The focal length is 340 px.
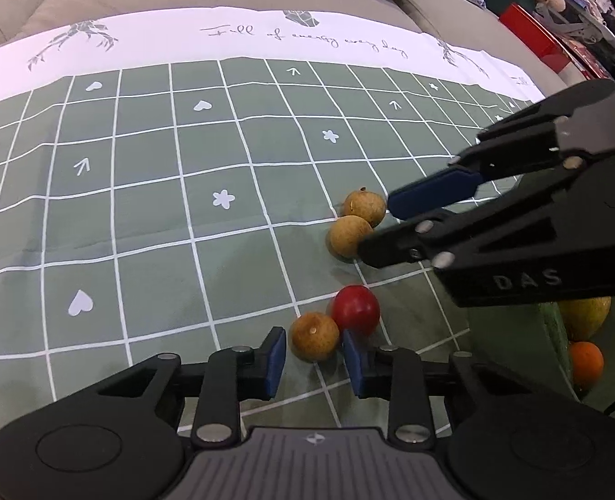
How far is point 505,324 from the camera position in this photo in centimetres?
15.0

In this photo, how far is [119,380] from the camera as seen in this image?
0.249ft

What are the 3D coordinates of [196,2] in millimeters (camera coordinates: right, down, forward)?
(-148, -324, 340)

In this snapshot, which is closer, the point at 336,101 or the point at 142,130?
the point at 142,130

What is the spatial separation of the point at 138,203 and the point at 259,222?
0.08m

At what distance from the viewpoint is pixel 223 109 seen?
0.24 meters

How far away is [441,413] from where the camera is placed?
0.17 metres

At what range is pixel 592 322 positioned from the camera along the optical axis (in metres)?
0.18

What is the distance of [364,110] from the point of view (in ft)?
0.95

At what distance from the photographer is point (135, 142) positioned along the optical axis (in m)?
0.21

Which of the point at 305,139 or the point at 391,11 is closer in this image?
the point at 305,139

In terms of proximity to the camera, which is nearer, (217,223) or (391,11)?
(217,223)

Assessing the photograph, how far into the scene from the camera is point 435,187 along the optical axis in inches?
6.17

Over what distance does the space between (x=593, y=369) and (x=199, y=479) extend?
264 millimetres

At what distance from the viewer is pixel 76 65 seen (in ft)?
0.77

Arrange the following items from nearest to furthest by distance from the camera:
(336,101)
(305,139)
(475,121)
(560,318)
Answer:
(560,318), (305,139), (336,101), (475,121)

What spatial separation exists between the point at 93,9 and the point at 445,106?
47.4cm

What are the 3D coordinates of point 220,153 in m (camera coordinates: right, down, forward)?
(-0.059, -0.066, 0.220)

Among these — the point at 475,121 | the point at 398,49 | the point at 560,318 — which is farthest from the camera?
the point at 398,49

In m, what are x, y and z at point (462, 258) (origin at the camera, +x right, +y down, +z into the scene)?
(0.046, 0.002, 0.094)

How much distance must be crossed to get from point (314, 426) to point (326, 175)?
6.39 inches

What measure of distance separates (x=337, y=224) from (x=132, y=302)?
0.12 meters

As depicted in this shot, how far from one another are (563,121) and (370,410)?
16.6 cm
